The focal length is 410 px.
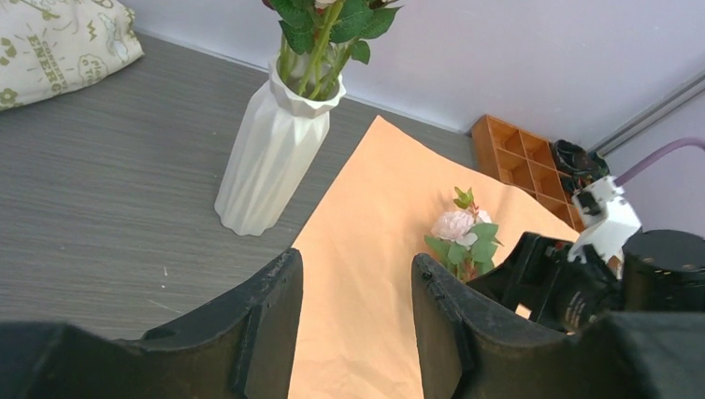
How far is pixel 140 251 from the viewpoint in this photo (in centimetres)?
44.8

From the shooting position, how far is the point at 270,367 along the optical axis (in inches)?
3.82

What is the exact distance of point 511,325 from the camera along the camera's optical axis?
0.08m

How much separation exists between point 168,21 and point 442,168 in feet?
1.65

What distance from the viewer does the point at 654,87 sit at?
794mm

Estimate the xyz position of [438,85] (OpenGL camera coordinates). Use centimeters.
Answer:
(16.1, 21.5, -76.3)

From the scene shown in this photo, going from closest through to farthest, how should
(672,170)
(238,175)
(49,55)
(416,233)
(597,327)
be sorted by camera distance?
(597,327)
(238,175)
(49,55)
(416,233)
(672,170)

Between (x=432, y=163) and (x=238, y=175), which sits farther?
(x=432, y=163)

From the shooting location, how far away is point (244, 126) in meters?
0.39

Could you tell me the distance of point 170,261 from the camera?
0.46 meters

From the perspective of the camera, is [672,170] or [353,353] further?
[672,170]

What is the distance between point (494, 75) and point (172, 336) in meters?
0.79

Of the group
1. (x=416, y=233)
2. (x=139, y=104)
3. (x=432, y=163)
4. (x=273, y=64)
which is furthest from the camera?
(x=432, y=163)

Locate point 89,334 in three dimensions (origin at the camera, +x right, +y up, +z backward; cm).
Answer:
(-2.5, -1.3, -3.9)

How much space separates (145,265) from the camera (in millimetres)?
442

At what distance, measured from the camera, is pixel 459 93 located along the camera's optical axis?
78.4 cm

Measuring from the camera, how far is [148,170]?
501 millimetres

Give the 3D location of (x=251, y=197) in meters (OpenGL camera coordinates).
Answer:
(-0.109, 0.002, -0.442)

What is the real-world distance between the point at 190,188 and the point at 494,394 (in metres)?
0.51

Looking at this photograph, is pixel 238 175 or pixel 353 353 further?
pixel 353 353

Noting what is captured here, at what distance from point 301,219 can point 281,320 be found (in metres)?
0.46

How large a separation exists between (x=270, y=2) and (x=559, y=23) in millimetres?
622

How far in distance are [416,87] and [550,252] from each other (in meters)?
0.48
